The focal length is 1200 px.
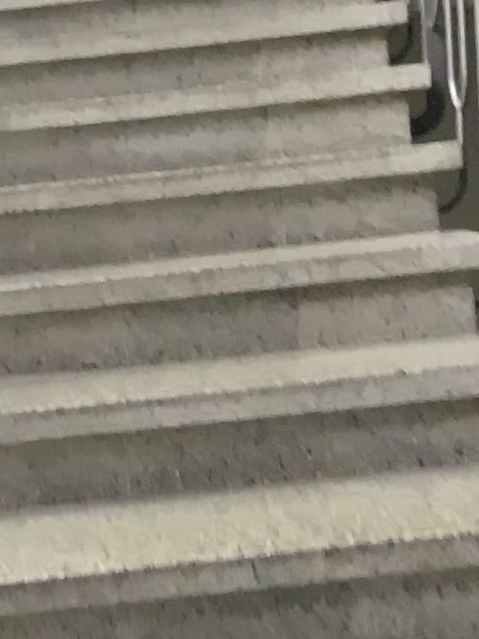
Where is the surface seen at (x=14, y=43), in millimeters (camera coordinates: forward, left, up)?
(3074, 564, 685)

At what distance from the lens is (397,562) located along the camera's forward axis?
1521mm

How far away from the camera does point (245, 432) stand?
1.81 meters

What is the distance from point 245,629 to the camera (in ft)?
4.96

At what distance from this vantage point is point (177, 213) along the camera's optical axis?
7.79 feet

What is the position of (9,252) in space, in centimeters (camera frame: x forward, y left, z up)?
(230, 44, 13)

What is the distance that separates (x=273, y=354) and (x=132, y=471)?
330 mm

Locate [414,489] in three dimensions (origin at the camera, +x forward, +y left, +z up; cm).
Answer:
(172, -25, -24)

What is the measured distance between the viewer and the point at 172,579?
1.50 m

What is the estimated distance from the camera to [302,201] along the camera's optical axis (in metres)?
2.39

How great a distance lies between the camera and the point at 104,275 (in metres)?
2.08

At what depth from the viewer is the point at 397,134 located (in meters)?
2.63

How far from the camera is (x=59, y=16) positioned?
3237 mm
